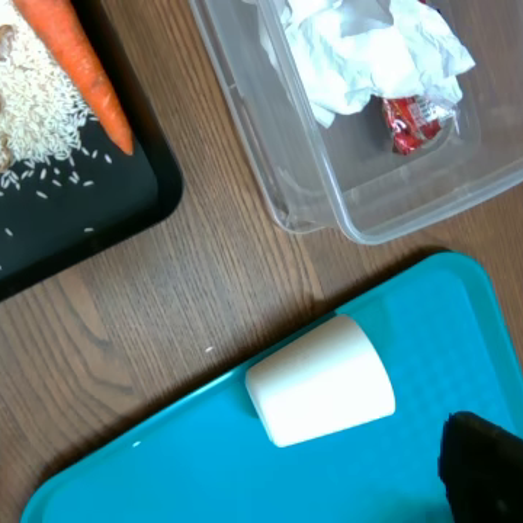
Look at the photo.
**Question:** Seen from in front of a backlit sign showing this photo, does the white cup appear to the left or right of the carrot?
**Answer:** right

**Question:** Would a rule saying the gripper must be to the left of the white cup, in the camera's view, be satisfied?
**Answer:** yes

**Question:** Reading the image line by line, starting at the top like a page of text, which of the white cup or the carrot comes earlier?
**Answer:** the carrot

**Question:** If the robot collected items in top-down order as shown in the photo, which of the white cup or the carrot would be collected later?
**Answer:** the white cup

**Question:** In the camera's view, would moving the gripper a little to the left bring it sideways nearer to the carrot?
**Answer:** yes

